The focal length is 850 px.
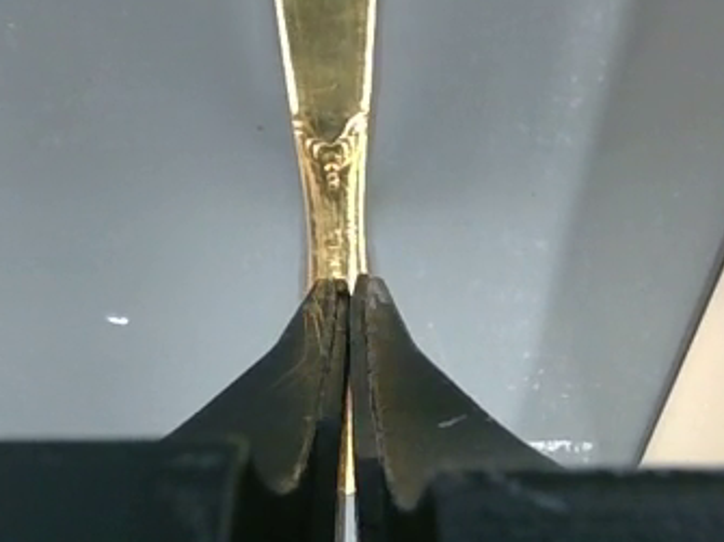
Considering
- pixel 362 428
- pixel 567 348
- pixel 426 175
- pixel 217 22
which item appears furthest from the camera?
pixel 567 348

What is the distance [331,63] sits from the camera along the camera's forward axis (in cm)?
14.1

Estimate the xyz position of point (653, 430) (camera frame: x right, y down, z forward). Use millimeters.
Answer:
(71, 39, 211)

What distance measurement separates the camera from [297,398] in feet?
0.302

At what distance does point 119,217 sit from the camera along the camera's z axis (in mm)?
164

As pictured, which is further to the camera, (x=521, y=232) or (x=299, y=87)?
(x=521, y=232)

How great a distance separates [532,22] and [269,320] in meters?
0.084

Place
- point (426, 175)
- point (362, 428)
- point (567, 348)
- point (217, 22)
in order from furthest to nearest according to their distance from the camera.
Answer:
point (567, 348)
point (426, 175)
point (217, 22)
point (362, 428)

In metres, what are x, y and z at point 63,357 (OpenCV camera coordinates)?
(-0.066, 0.019, 0.189)

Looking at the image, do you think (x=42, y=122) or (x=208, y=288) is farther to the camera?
(x=208, y=288)

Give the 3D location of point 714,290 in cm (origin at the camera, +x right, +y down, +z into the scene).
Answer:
(7.5, 0.4, 18.1)

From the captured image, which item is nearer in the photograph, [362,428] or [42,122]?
[362,428]

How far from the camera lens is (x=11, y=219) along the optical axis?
6.43 inches

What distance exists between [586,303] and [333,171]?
0.065 m

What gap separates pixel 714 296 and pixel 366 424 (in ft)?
0.394

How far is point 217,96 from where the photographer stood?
14.7 cm

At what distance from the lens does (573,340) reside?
0.190m

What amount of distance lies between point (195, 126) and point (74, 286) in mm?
48

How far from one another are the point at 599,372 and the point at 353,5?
0.107 m

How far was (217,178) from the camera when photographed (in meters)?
0.158

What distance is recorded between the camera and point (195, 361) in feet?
0.625

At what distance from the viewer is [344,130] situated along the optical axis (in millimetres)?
150
